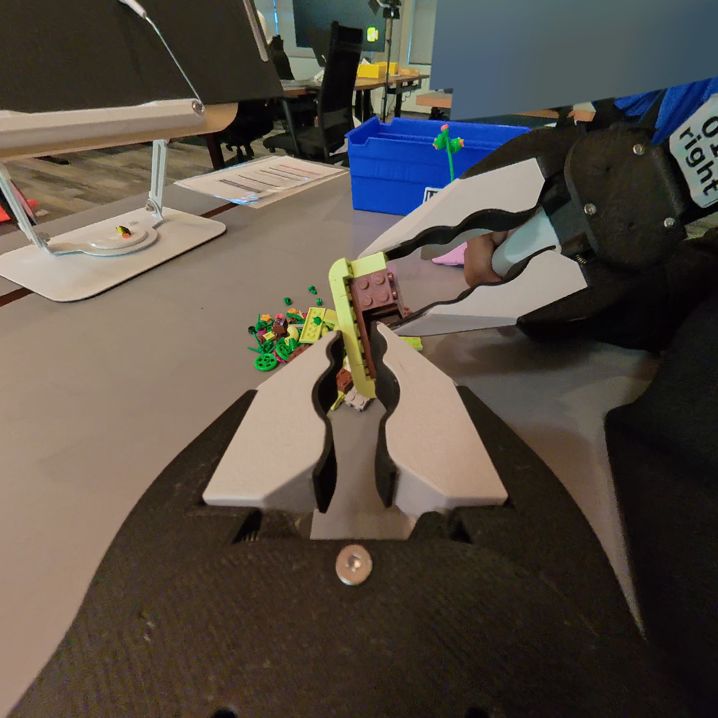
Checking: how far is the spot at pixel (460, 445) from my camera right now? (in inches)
roughly 3.0 in
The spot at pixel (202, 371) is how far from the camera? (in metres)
roughly 0.243 m
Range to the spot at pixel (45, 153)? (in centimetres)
roughly 25.0 cm
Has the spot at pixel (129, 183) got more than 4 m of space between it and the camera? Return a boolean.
false
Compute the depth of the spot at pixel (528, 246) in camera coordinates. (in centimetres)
roughly 17.2 cm
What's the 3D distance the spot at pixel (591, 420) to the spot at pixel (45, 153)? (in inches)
roughly 19.1 in
